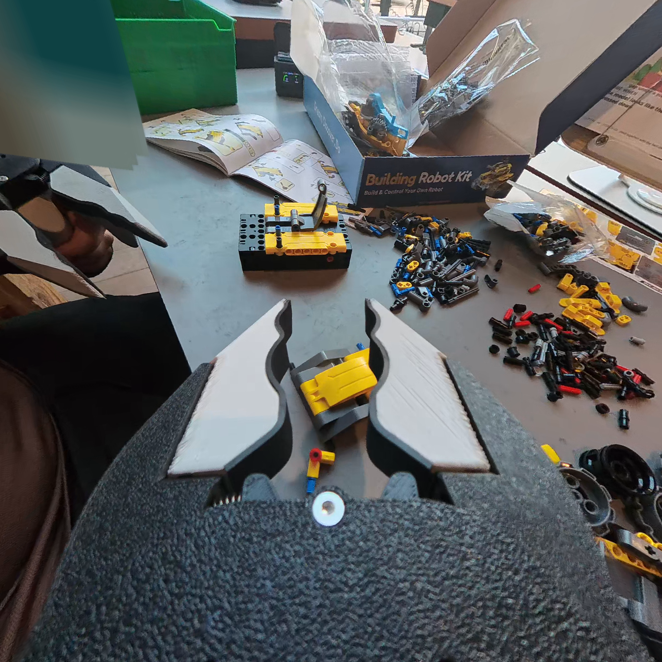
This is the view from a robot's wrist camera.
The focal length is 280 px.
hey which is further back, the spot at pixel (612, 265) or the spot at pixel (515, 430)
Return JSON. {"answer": "spot at pixel (612, 265)"}
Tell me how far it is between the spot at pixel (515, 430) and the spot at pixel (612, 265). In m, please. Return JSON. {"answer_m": 0.409}
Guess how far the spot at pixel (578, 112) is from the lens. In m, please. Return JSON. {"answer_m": 0.320}
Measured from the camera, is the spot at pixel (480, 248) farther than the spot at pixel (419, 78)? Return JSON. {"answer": false}
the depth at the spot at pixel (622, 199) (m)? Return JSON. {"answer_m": 0.433}
